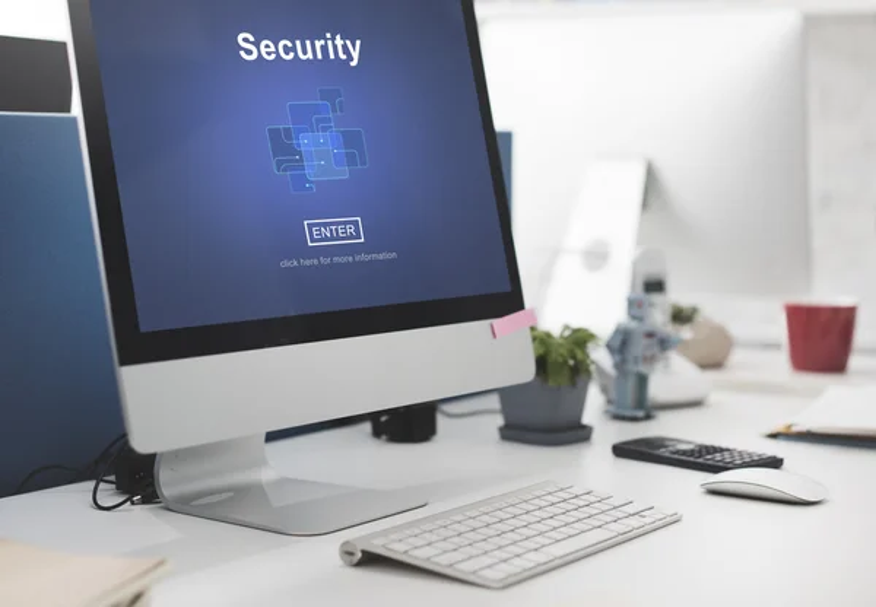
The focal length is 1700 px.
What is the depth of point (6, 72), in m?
1.57
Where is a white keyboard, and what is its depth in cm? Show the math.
Pixel: (513, 533)
Opposite edges: (340, 556), (676, 512)
Size in the image = √((676 - 340)² + (556 - 512)²) = 339 px
True size ≈ 25.6 cm
Depth = focal length × true size / size in the image = 1700 × 25.6 / 339 = 128.4 cm
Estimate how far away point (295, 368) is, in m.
1.38
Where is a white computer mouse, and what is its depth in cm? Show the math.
Pixel: (767, 486)
Opposite edges: (705, 480), (827, 490)
Size in the image = √((827 - 705)² + (490 - 480)²) = 122 px
True size ≈ 10.1 cm
Depth = focal length × true size / size in the image = 1700 × 10.1 / 122 = 140.7 cm
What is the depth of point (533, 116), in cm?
202.4
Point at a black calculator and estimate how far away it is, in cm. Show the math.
Pixel: (694, 454)
Opposite edges: (612, 447), (783, 463)
Size in the image = √((783 - 612)² + (463 - 447)²) = 172 px
True size ≈ 15.7 cm
Depth = focal length × true size / size in the image = 1700 × 15.7 / 172 = 155.2 cm
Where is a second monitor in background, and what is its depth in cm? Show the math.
Pixel: (670, 124)
Opposite edges: (483, 37), (808, 221)
Size in the image = √((808 - 483)² + (221 - 37)²) = 373 px
True size ≈ 43.0 cm
Depth = focal length × true size / size in the image = 1700 × 43.0 / 373 = 196.0 cm
